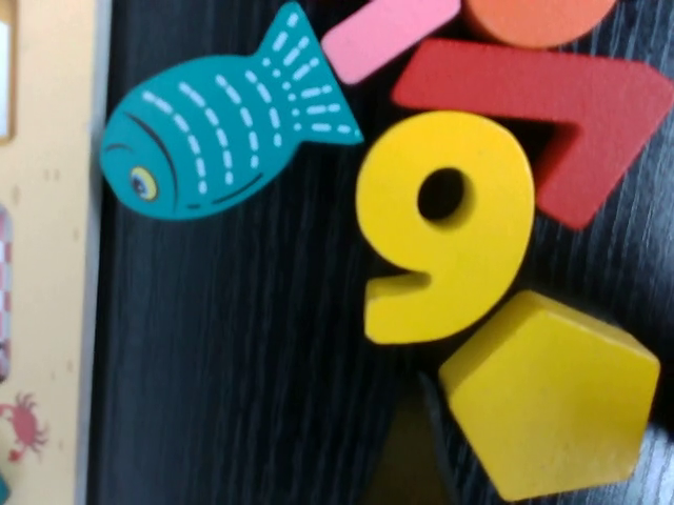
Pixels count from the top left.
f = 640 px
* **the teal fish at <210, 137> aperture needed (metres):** 0.022
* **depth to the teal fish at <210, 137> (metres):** 0.098
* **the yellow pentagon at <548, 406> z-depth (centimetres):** 10.7
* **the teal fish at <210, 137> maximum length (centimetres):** 3.9
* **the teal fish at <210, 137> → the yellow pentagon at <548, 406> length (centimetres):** 7.0
